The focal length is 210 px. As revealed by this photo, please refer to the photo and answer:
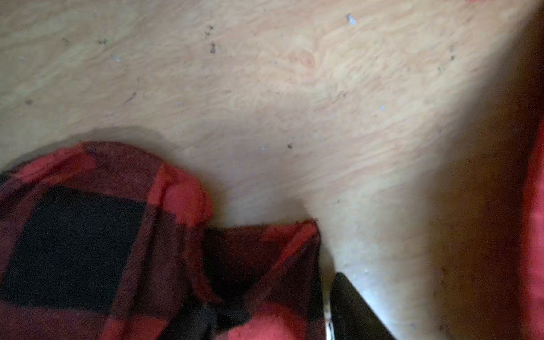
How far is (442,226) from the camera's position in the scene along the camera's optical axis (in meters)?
0.094

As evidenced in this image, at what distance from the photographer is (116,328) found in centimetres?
8.2

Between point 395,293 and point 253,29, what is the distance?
131 millimetres

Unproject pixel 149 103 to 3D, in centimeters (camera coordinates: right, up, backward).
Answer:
(-5.9, 3.0, -9.7)

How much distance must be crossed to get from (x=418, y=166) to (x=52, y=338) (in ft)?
0.548

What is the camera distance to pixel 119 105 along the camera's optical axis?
0.318 ft

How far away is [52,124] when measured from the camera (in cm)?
9.8

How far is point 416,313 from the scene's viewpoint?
9.6cm

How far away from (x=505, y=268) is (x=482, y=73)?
82 millimetres

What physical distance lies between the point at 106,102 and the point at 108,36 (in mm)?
30

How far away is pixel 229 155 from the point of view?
9.6 centimetres

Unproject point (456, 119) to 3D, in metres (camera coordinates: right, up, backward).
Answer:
(0.082, 0.021, -0.092)

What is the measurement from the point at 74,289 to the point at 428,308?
15.5 cm

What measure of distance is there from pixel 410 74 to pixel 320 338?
11.5 cm

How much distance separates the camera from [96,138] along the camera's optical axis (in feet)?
0.321

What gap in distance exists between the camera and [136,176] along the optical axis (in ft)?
0.304

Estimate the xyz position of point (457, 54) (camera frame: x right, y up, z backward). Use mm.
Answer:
(82, 48, -91)

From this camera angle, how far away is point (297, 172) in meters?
0.096
